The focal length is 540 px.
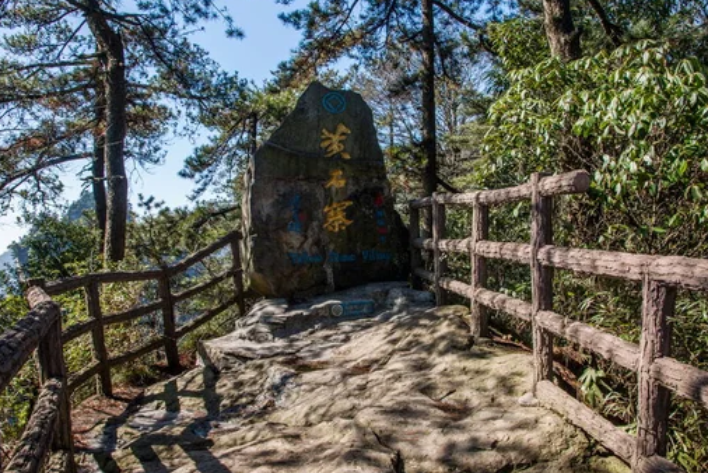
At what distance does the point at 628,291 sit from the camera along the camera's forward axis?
10.7 feet

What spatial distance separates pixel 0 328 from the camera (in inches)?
160

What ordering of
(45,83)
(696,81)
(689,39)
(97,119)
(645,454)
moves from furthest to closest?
(97,119)
(45,83)
(689,39)
(696,81)
(645,454)

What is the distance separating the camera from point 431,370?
3840 mm

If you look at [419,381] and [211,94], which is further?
[211,94]

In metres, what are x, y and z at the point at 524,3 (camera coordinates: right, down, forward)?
(2.42, -3.32, 7.83)

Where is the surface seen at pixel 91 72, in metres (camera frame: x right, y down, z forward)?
(-5.48, -3.43, 11.12)

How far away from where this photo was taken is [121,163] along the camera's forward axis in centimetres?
1003

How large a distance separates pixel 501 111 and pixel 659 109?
1463 mm

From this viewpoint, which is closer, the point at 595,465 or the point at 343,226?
the point at 595,465

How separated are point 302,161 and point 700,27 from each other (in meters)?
6.86

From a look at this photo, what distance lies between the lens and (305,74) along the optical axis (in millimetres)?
8423

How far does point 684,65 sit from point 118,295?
6.19 metres

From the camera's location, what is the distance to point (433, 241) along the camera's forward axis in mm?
5306

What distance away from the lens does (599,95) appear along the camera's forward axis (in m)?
3.14

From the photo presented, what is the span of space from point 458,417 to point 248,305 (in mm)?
4606

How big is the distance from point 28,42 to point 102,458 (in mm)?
8735

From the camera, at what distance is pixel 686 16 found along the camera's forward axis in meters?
7.29

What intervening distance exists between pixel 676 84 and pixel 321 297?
418 centimetres

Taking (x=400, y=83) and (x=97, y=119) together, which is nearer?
(x=400, y=83)

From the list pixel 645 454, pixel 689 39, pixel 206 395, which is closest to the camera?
pixel 645 454

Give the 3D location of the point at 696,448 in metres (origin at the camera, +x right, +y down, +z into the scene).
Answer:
(1.56, 0.97, 2.49)

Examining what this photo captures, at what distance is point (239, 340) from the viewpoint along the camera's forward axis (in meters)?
5.27
